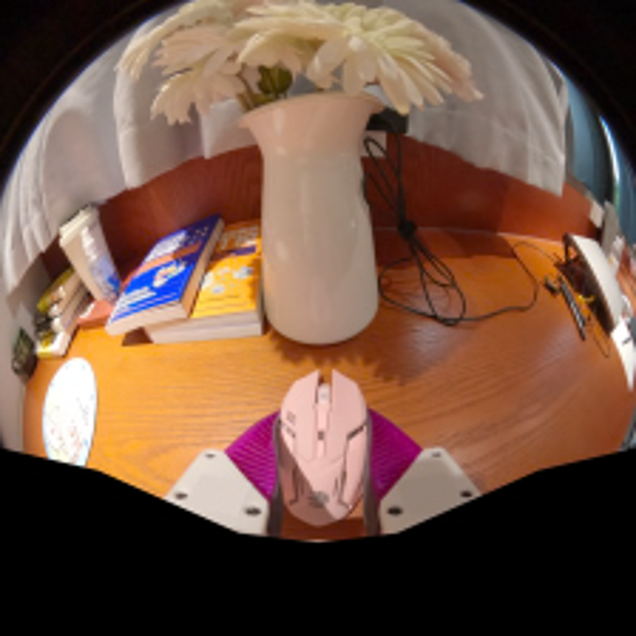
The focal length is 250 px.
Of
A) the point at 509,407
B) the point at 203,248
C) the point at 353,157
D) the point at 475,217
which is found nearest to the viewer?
the point at 353,157

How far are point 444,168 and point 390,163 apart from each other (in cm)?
10.4

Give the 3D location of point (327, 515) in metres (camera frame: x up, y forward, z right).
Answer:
(-0.096, 0.091, 0.005)

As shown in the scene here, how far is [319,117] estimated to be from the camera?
109 mm

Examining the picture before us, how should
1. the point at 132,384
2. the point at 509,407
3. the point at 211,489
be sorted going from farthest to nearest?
the point at 132,384, the point at 509,407, the point at 211,489

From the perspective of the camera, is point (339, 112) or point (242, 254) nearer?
point (339, 112)

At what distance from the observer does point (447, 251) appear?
14.30 inches

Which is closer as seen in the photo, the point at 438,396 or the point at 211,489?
the point at 211,489

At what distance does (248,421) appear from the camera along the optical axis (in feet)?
0.654

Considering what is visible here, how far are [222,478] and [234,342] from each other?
0.196 meters

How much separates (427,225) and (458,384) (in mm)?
318

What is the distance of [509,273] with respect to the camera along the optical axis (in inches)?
12.64

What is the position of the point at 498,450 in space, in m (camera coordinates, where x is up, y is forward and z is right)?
(-0.121, 0.154, 0.164)

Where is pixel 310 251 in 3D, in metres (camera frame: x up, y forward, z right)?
(0.051, 0.189, -0.006)

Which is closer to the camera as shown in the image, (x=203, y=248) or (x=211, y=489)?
(x=211, y=489)

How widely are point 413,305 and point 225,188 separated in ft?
1.070

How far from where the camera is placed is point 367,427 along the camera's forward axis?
119 mm

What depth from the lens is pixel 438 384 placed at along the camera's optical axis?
211 millimetres

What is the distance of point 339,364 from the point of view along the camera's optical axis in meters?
0.236

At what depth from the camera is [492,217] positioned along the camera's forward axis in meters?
0.392

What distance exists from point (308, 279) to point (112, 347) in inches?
12.12

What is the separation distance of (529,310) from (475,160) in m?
0.225

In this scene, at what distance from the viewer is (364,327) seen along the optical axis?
0.265 m
